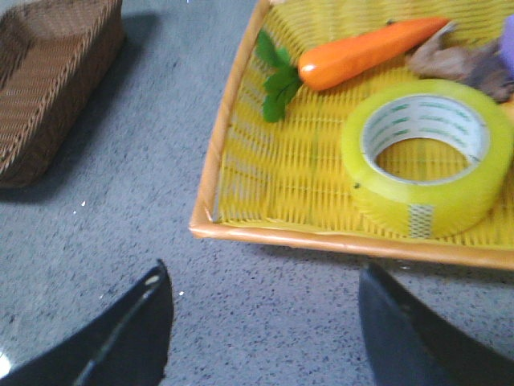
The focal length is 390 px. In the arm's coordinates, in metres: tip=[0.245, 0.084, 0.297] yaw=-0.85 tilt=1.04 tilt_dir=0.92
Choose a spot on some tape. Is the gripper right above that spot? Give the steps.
Tape: pixel (446, 112)
Going straight down, the gripper lands: below the picture
Gap right in the picture ≈ 0.104 m
Gap up in the picture ≈ 0.171 m
Picture right, in the arm's axes = (cos(yaw), sin(yaw)) = (cos(-0.85), sin(-0.85)) = (0.660, -0.751)
Picture up, in the arm's axes = (-sin(yaw), cos(yaw)) = (0.751, 0.660)
Move = gap right * picture right + gap up * picture up = 0.104 * (0.660, -0.751) + 0.171 * (0.751, 0.660) = (0.197, 0.035) m
New position = tip + move = (0.245, 0.084) + (0.197, 0.035) = (0.442, 0.119) m
Distance to move = sqrt(0.197^2 + 0.035^2) = 0.200 m
Lined up (within 0.02 m)? 0.200 >= 0.02, so no
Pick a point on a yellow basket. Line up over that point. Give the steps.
Yellow basket: pixel (275, 186)
Going straight down, the gripper lands: below the picture
Gap right in the picture ≈ -0.037 m
Gap up in the picture ≈ 0.159 m
Picture right, in the arm's axes = (cos(yaw), sin(yaw)) = (cos(-0.85), sin(-0.85)) = (0.660, -0.751)
Picture up, in the arm's axes = (-sin(yaw), cos(yaw)) = (0.751, 0.660)
Move = gap right * picture right + gap up * picture up = -0.037 * (0.660, -0.751) + 0.159 * (0.751, 0.660) = (0.095, 0.133) m
New position = tip + move = (0.245, 0.084) + (0.095, 0.133) = (0.340, 0.217) m
Distance to move = sqrt(0.095^2 + 0.133^2) = 0.163 m
Lined up to begin with (within 0.02 m)? 0.163 >= 0.02, so no
